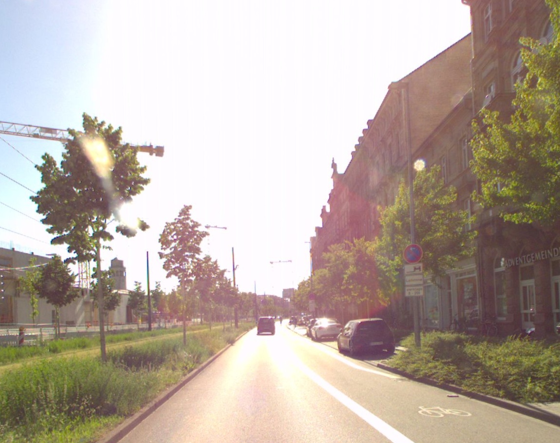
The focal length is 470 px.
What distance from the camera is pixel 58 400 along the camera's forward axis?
21.5ft

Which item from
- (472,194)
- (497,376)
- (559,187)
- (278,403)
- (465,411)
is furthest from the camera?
(472,194)

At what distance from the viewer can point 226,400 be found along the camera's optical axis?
841 cm

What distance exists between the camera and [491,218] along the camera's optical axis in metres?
21.3

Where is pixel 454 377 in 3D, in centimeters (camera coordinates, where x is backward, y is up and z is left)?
(-974, -325, -370)

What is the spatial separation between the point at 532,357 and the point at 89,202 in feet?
29.4

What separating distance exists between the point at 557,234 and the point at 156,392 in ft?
55.4

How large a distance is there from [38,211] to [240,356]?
11552mm

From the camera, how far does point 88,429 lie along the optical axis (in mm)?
5604

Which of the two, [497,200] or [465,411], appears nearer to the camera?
[465,411]

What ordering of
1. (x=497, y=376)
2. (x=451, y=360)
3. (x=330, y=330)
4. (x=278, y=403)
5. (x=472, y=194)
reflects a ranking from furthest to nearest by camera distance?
(x=330, y=330) → (x=472, y=194) → (x=451, y=360) → (x=497, y=376) → (x=278, y=403)

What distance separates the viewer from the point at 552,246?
62.9 feet

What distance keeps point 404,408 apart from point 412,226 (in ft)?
40.8

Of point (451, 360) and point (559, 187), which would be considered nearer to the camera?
point (559, 187)

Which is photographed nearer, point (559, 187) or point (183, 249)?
point (559, 187)

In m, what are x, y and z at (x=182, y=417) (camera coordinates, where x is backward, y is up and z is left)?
(-6.84, -2.99, 1.51)

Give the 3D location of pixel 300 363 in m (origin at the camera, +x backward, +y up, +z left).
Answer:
(-15.42, -4.74, -0.71)

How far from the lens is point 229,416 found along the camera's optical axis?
6.93 metres

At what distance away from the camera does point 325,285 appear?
3956 centimetres

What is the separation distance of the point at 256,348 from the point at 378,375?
11.9 m

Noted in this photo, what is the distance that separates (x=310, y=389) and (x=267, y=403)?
200 centimetres

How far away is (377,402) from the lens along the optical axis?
8129 mm

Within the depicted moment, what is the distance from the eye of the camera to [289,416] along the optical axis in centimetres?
707
